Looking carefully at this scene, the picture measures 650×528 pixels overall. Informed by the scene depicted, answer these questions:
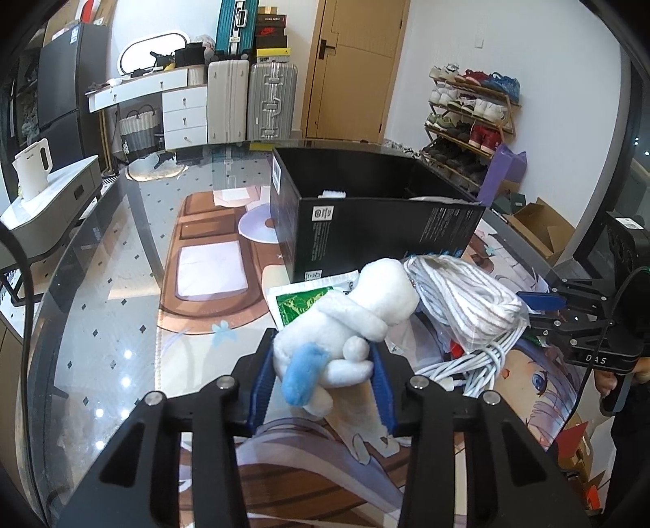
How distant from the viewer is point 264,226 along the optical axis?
242 mm

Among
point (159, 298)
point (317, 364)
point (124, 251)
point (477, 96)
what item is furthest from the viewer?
point (477, 96)

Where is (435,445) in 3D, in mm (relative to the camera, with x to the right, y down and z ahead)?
(29, 46, 48)

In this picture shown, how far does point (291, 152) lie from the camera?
0.22 metres

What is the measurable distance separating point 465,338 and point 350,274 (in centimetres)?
9.7

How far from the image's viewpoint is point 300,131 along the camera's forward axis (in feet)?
7.13

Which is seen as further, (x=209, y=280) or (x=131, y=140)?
(x=131, y=140)

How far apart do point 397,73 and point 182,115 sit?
6.920 feet

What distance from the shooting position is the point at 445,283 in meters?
0.14

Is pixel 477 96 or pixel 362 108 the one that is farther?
pixel 362 108

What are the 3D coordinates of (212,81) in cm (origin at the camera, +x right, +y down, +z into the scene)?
(-76.4, -129.5, 122.7)

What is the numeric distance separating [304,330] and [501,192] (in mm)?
1559

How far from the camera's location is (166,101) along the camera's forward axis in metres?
1.20

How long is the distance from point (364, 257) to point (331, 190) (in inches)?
4.37

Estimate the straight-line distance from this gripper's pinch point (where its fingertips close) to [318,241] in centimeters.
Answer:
6.1

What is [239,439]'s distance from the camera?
101 mm

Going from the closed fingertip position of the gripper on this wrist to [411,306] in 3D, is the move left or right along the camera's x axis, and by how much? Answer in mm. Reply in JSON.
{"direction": "right", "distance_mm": 48}

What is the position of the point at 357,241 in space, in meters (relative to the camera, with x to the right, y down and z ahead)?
(0.024, -0.020, 0.172)

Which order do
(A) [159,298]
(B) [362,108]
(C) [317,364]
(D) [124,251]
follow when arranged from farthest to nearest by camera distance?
1. (B) [362,108]
2. (D) [124,251]
3. (A) [159,298]
4. (C) [317,364]

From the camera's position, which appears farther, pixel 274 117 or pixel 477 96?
pixel 274 117

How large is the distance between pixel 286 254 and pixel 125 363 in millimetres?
147

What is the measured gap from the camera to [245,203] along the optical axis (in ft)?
0.89

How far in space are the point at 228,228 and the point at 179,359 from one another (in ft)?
0.47

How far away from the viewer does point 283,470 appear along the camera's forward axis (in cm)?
9.3

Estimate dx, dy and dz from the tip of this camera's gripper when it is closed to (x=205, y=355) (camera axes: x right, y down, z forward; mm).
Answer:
(-72, 17, 3)

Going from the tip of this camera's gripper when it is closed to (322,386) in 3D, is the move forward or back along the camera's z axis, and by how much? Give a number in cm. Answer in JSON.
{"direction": "back", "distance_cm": 3.2}

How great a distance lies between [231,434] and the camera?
0.199ft
